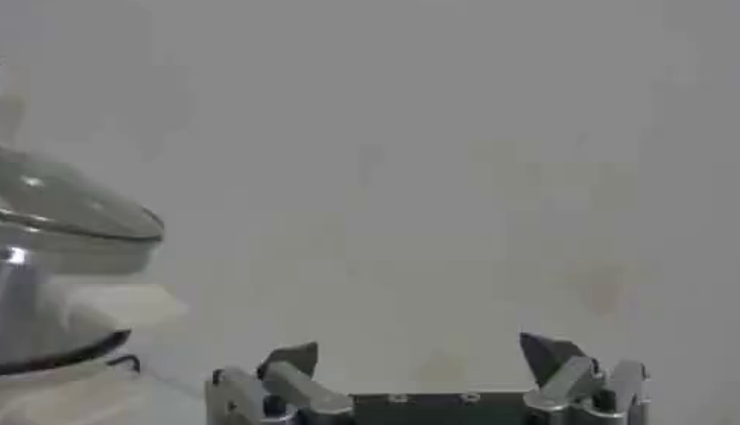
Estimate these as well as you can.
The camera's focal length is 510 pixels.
**Question:** does the point at (485, 70) sit further than 1000mm away from the lens
**Answer:** no

**Question:** What's the camera depth reading for the point at (616, 149)? Measure in millimeters. Roughly is fine.
**Answer:** 570mm

**Question:** distance from camera to the point at (461, 366)? Measure in millimeters. Roughly is fine.
**Answer:** 610mm

**Question:** The point at (520, 15) — depth? Measure in millimeters. Roughly is fine.
**Answer:** 582mm

**Question:** depth of the point at (476, 261)
Measure in millimeters. Roughly is fine.
**Answer:** 605mm

**Question:** Checking: how far is the point at (172, 416) from my camera right now? Measure in millimeters. Roughly is fine.
**Answer:** 570mm

